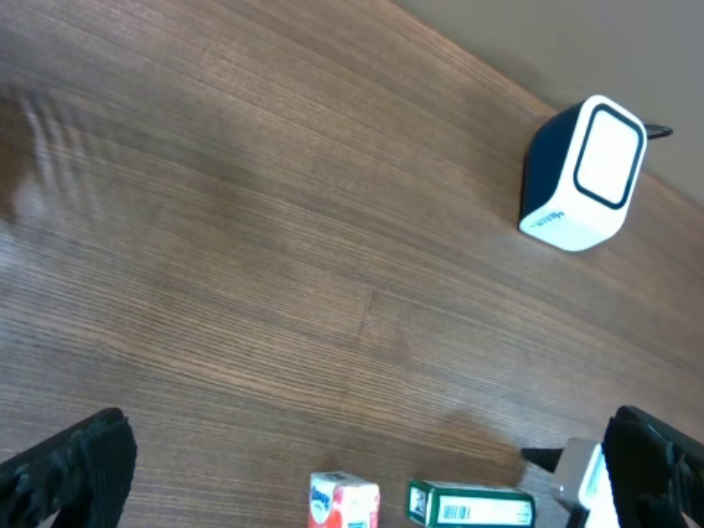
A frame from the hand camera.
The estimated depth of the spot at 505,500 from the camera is 13.4 in.
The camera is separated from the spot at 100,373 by 11.1 in.
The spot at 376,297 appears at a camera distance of 14.7 in.
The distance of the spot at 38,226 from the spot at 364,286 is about 8.5 in.
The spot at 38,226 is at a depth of 11.3 in.
